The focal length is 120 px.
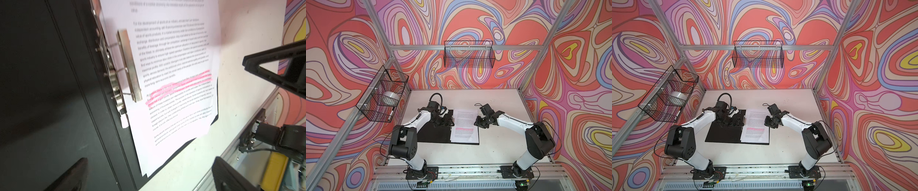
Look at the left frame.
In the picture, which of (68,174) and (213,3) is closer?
(68,174)

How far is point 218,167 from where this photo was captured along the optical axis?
0.089m

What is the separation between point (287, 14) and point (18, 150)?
82.8 cm

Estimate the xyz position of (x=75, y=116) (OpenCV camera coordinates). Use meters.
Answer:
(-0.079, 0.019, 0.125)

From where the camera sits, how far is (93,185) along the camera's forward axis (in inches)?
5.84

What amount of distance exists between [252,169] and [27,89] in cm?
78.0

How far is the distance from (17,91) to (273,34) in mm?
637

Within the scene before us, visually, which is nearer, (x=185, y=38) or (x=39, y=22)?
(x=39, y=22)

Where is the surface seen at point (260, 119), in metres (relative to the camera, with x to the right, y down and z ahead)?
(0.400, 0.084, 0.482)

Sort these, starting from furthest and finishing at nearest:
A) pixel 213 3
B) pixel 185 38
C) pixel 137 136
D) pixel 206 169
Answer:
pixel 206 169 → pixel 213 3 → pixel 185 38 → pixel 137 136

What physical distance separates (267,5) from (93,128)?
0.532 m

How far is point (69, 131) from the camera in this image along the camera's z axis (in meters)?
0.124

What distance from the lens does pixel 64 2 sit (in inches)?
4.12

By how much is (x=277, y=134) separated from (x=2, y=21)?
61.3 cm

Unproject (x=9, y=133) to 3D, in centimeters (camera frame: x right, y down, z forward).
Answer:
(-11.8, 2.9, 9.8)

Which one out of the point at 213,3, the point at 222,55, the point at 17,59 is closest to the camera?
the point at 17,59

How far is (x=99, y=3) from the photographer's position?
120 millimetres

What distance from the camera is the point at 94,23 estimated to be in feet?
0.396

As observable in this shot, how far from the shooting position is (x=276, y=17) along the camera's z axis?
0.426 metres

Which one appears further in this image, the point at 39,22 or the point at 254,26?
the point at 254,26

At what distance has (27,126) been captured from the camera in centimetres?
10.4

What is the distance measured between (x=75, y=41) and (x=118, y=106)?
0.252ft

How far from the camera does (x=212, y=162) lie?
331 millimetres
